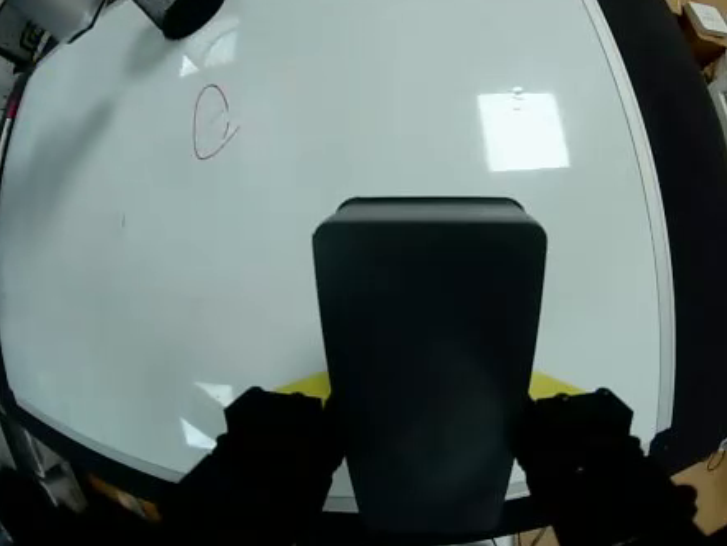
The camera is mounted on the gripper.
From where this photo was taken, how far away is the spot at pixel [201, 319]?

approximately 24.5 cm

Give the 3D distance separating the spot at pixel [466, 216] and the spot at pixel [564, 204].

approximately 17.9 cm

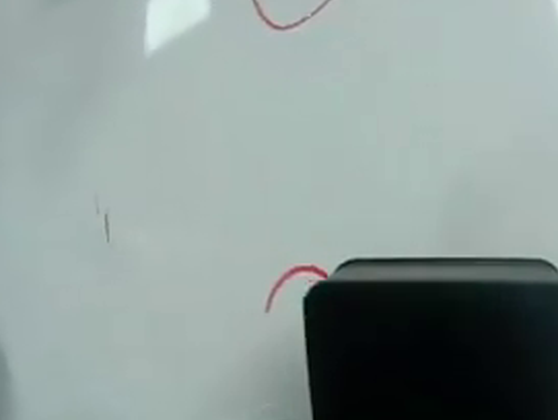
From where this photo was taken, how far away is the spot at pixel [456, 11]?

approximately 11.5 cm

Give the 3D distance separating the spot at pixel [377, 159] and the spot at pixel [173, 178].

approximately 7.6 cm

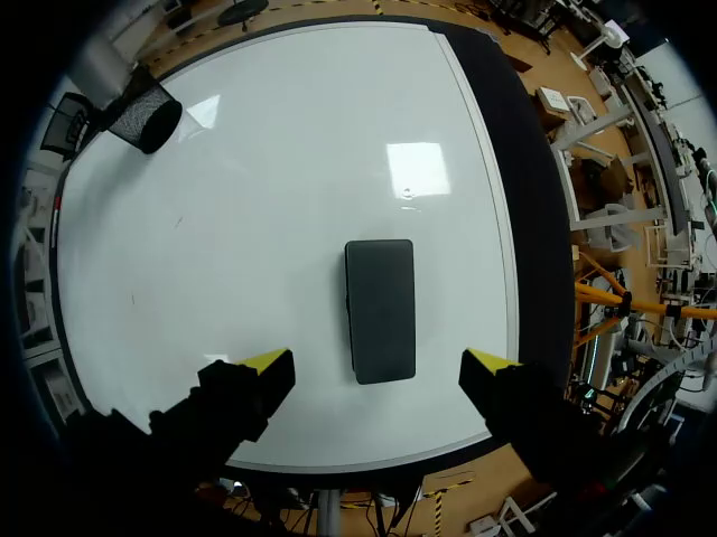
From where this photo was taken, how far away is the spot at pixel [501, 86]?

approximately 21.7 cm

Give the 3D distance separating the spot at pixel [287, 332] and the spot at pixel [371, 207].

approximately 13.5 cm

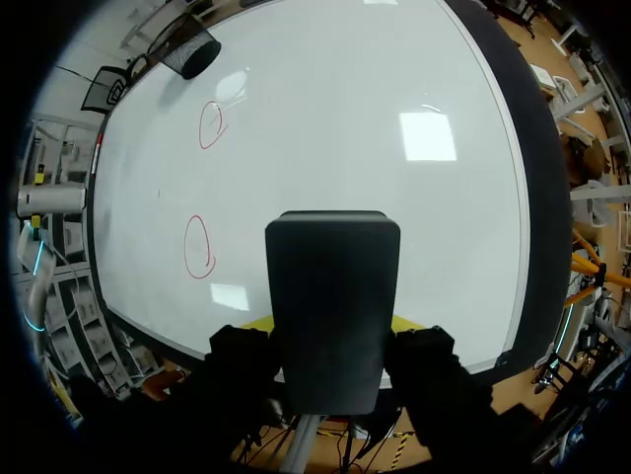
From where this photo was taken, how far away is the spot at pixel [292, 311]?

approximately 7.6 cm

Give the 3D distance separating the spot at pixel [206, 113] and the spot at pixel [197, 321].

approximately 27.0 cm

